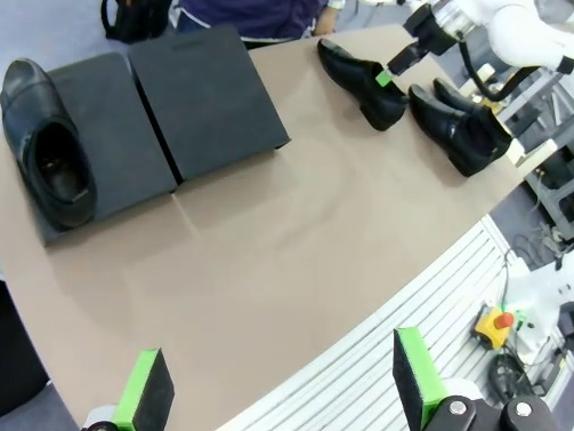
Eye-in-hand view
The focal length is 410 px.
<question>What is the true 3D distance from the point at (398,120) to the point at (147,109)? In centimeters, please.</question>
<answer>58.7</answer>
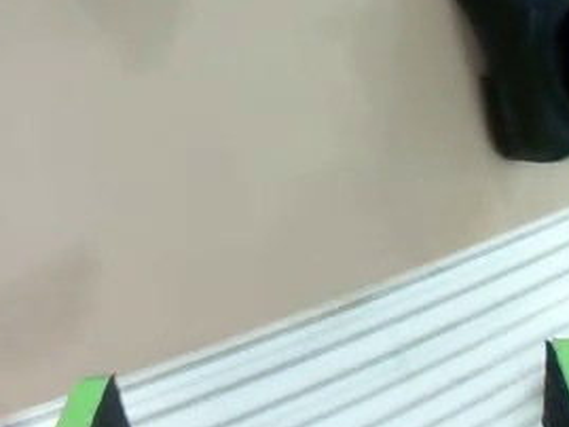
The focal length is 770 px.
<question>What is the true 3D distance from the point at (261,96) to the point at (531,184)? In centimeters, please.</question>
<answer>25.6</answer>
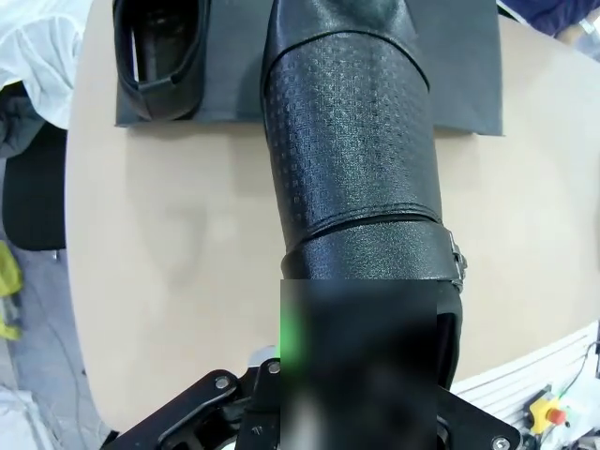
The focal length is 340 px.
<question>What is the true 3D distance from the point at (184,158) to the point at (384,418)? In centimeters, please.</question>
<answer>33.1</answer>
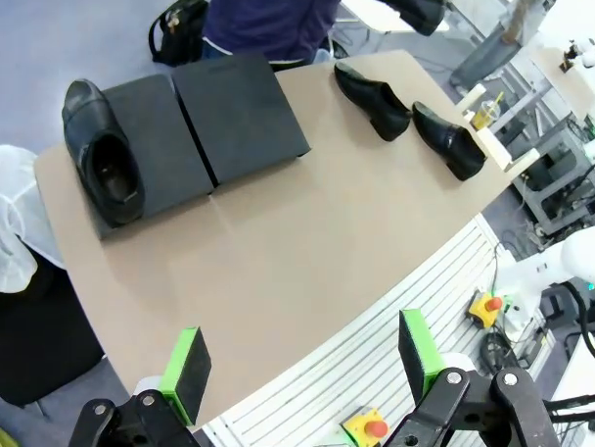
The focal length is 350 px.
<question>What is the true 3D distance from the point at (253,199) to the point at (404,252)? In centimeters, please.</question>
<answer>35.1</answer>
